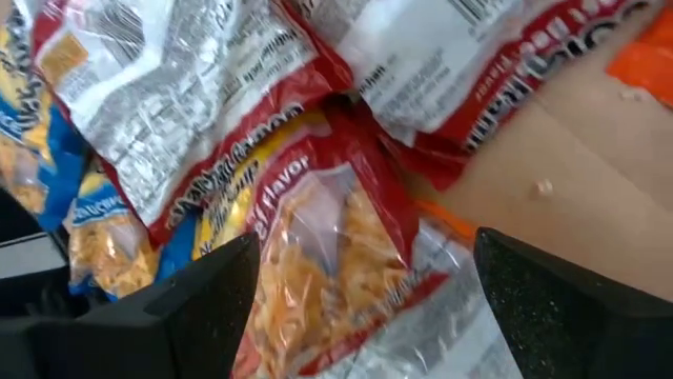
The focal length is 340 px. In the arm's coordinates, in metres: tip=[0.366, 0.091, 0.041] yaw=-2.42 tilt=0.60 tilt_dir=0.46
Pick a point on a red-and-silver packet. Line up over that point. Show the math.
Red-and-silver packet: at (337, 237)
Spot straight below the gripper: (387, 236)
Offset right in the image ≈ -0.016 m
Offset up in the image ≈ -0.002 m
Image right, in the arm's axes = (cos(yaw), sin(yaw)) = (cos(-2.42), sin(-2.42)) = (-0.751, -0.661)
Image up, in the arm's axes = (-sin(yaw), cos(yaw)) = (0.661, -0.751)
Move = offset right * image right + offset up * image up = -0.016 * (-0.751, -0.661) + (-0.002) * (0.661, -0.751) = (0.011, 0.012) m
Target = tip + move = (0.366, 0.091) + (0.011, 0.012) = (0.377, 0.103) m
Length of the move = sqrt(0.011^2 + 0.012^2) = 0.016 m
Lined up to begin with (within 0.02 m)? 0.016 < 0.02, so yes
